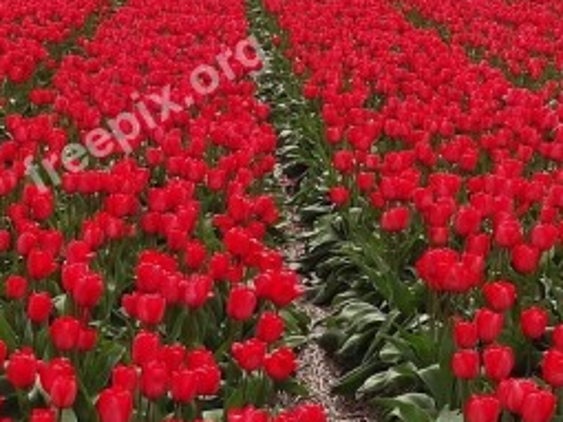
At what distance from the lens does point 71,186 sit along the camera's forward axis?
18.3ft

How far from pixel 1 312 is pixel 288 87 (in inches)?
257

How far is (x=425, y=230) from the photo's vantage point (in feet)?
18.6

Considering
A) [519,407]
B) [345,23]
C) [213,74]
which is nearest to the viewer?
[519,407]

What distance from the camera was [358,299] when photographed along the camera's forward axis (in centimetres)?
541

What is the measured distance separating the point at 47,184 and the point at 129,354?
207 cm

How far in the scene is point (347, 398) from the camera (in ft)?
15.5

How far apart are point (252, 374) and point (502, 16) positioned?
10825 mm

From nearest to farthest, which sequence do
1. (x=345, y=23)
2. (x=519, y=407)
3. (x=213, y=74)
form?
(x=519, y=407) → (x=213, y=74) → (x=345, y=23)

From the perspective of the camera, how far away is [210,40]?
37.0 ft

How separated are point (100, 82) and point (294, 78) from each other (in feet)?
8.37

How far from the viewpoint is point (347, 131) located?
7163 millimetres

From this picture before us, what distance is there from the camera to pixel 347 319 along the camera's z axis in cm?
522

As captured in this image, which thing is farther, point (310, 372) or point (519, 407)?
point (310, 372)

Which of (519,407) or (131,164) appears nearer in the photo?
(519,407)

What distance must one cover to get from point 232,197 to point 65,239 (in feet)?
2.90

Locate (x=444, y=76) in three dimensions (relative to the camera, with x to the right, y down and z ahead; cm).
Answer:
(121, -101, 908)

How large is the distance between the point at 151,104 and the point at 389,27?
212 inches

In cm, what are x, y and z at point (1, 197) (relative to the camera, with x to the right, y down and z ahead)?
(-136, -6, 573)

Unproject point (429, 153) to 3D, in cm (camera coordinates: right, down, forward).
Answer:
(74, -29, 614)

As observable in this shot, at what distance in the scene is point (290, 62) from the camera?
11.5 m

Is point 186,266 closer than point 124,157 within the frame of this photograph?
Yes

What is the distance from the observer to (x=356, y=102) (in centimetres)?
804
